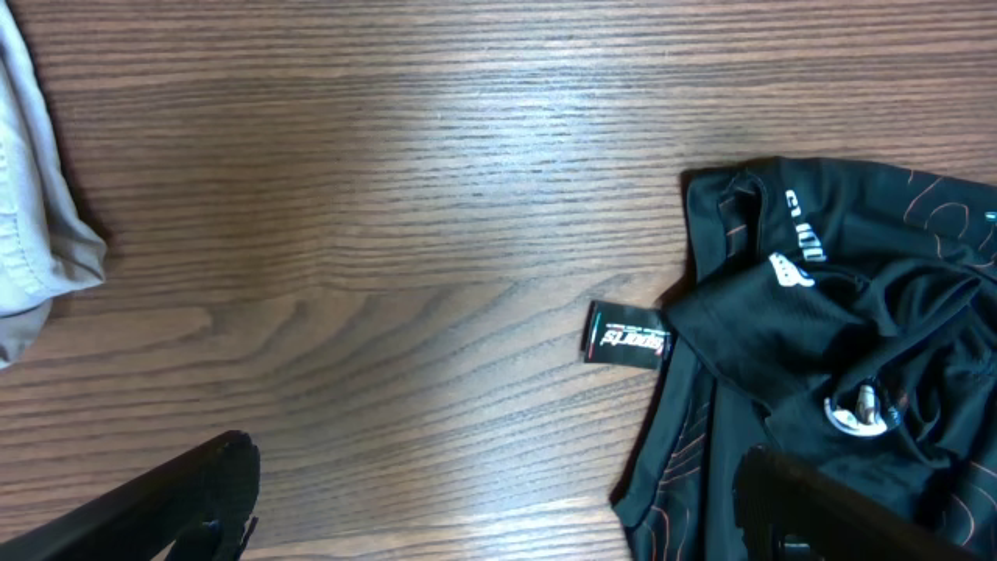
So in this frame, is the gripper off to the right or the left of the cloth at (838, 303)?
left
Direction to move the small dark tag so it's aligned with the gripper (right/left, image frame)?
left
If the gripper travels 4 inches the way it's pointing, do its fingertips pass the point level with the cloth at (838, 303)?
no
